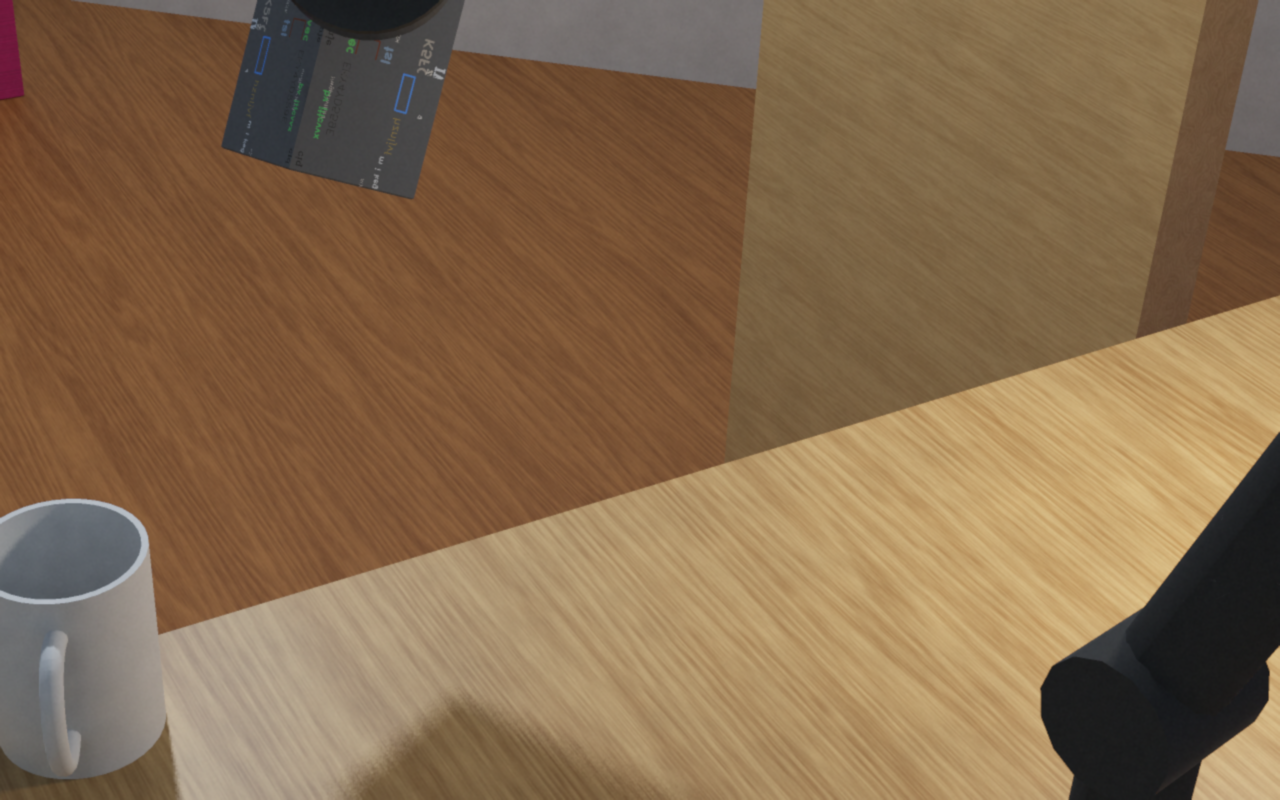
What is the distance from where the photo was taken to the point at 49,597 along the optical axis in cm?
95.8

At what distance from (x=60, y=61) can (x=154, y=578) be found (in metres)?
1.57

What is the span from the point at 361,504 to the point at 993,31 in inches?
43.55

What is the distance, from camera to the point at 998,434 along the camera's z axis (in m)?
1.20

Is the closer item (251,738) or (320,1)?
(320,1)

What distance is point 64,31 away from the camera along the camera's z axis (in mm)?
3897

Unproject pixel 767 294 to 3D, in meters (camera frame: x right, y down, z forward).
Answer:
(0.153, -0.126, 2.468)

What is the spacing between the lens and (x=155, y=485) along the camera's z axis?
8.849ft

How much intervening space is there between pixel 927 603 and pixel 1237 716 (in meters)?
0.35

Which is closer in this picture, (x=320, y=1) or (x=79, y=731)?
(x=320, y=1)

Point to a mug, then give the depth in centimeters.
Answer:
(77, 640), 88.7 centimeters

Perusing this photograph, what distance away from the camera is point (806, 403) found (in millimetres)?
2451

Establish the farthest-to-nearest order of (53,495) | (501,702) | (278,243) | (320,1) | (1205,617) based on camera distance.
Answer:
(278,243) > (53,495) > (501,702) > (320,1) > (1205,617)

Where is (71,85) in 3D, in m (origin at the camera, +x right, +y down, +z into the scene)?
(-1.019, -0.564, 3.700)

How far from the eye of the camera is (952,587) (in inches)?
42.39

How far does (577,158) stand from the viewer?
355.2cm

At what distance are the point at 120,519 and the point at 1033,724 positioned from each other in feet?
1.44

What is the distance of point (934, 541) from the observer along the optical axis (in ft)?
3.64
